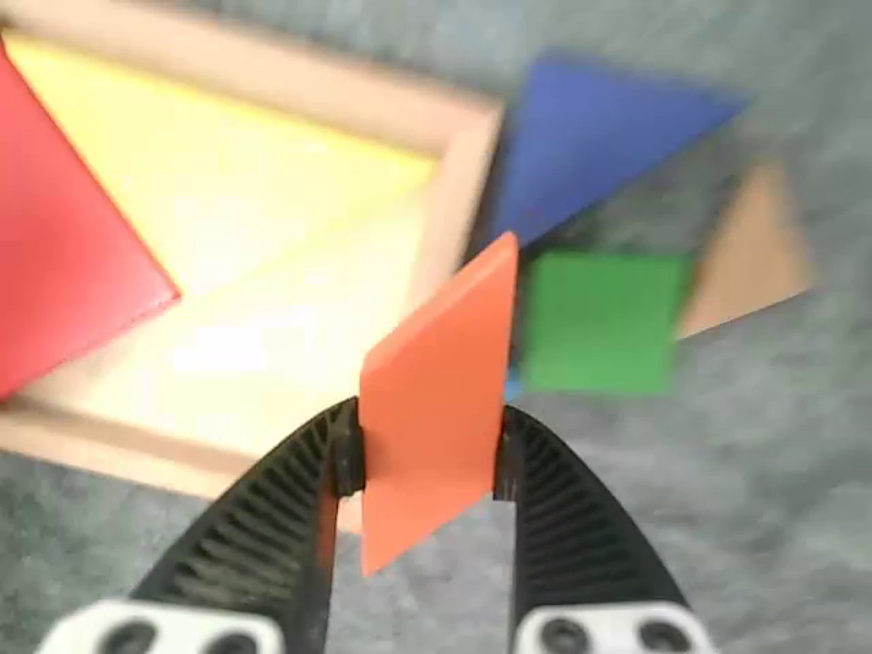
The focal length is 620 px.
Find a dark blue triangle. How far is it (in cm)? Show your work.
Pixel: (586, 143)
Edges: (533, 62), (615, 191)
Span in the image = sqrt((615 - 533)^2 + (191 - 62)^2) = 153 px
Real span: about 3.6 cm
Distance = focal length * real span / span in the image = 620 * 3.6 / 153 = 14.6 cm
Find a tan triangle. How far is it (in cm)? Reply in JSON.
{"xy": [750, 266], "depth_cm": 15.4}
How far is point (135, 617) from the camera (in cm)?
7.4
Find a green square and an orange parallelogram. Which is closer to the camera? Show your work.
Green square: at (600, 320), depth: about 15.8 cm
Orange parallelogram: at (433, 395), depth: about 11.6 cm
Depths: 11.6 < 15.8
Answer: orange parallelogram
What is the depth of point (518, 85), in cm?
15.0
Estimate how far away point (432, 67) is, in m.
0.150
